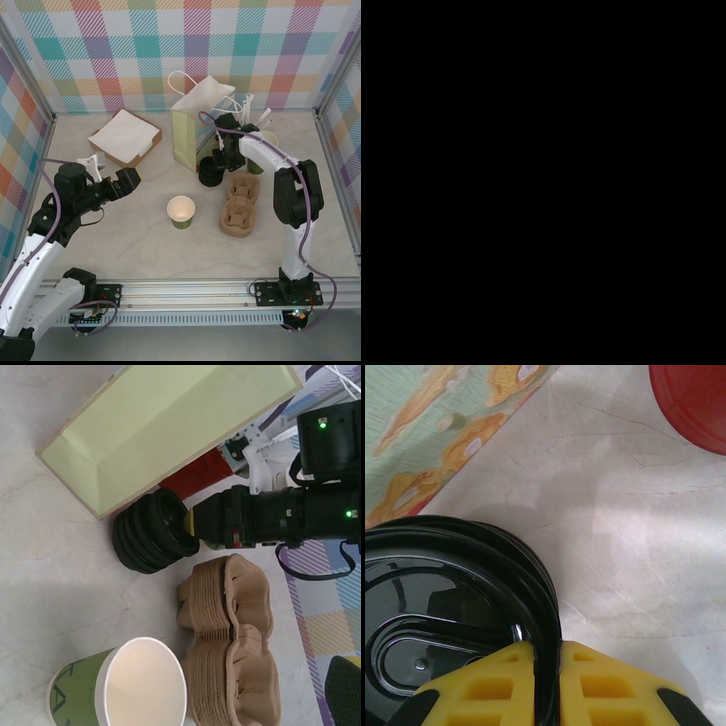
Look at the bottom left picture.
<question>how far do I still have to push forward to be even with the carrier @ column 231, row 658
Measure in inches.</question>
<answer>8.7 inches</answer>
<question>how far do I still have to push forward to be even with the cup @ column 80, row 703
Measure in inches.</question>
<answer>4.9 inches</answer>
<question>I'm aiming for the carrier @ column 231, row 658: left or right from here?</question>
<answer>right</answer>
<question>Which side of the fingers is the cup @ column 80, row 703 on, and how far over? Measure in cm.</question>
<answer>5.3 centimeters to the left</answer>
